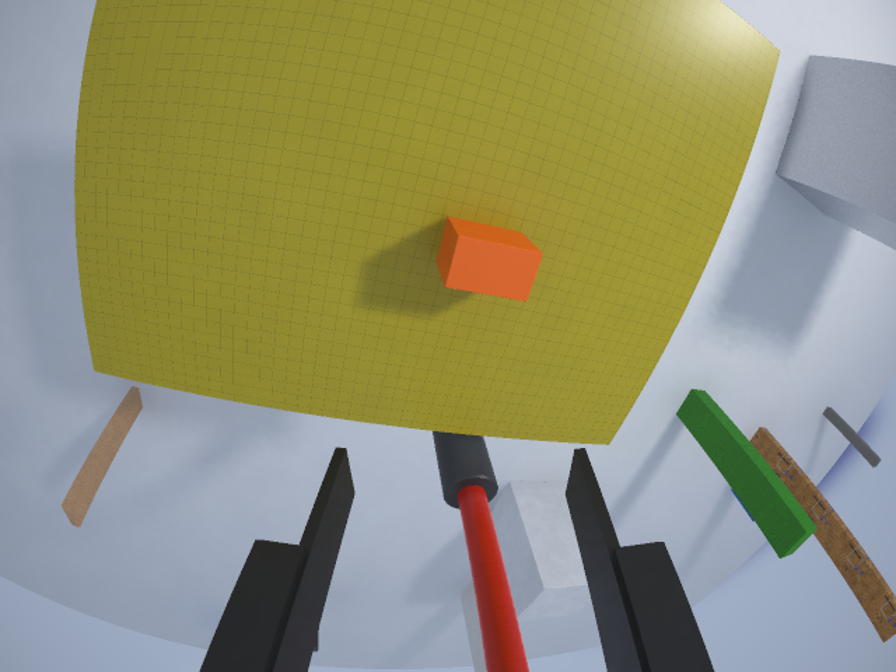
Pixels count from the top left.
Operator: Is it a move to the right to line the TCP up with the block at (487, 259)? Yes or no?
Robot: Yes.
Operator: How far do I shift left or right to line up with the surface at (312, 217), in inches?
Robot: 6 inches left.
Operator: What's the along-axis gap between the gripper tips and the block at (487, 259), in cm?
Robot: 29 centimetres.
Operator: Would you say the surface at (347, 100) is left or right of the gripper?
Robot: Left.
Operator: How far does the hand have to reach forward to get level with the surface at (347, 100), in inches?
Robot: 12 inches.
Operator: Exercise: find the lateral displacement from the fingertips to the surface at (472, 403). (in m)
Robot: 0.02 metres right.
